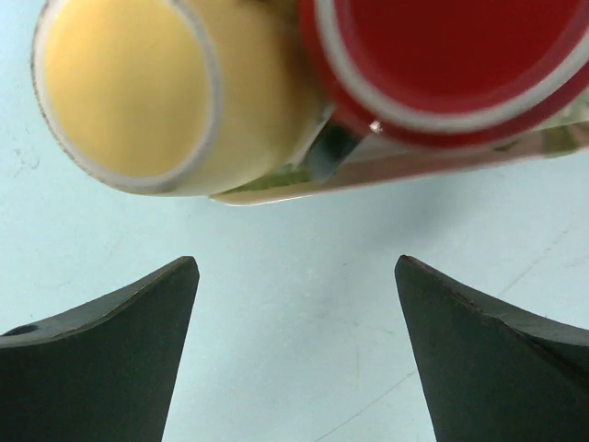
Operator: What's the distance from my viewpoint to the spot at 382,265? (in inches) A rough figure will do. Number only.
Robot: 8
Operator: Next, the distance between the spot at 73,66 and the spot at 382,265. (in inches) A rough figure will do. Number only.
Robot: 7
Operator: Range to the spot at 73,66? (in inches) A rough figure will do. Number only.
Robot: 4
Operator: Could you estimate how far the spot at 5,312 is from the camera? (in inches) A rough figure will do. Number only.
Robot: 11
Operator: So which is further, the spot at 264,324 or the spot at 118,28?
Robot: spot at 264,324
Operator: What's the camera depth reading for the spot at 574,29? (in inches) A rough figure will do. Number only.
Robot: 3
